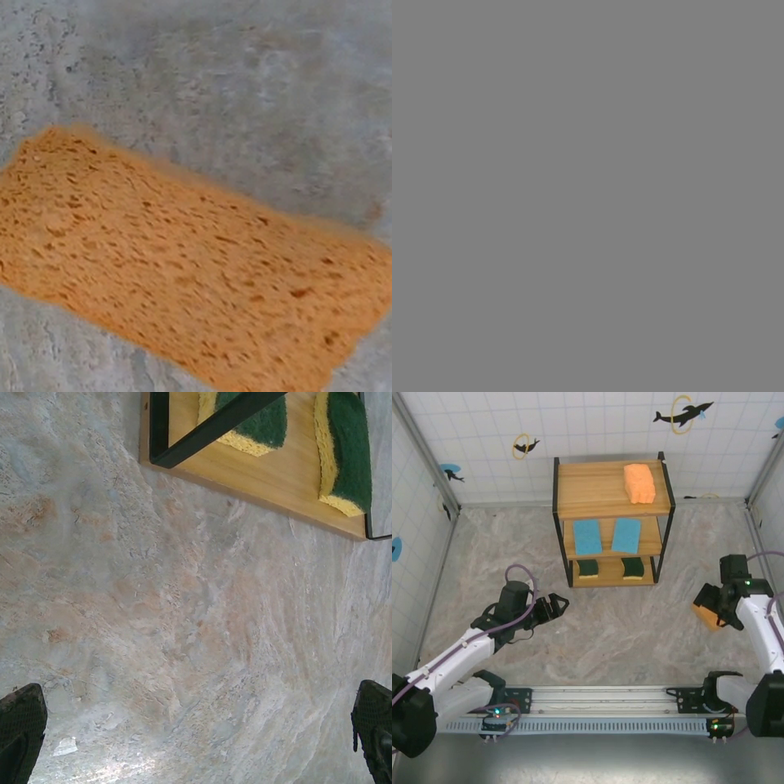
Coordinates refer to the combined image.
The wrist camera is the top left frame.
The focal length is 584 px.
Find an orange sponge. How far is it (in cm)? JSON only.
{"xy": [181, 266], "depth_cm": 15.8}
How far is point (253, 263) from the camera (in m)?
0.154
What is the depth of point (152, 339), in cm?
15.9
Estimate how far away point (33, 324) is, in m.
0.195
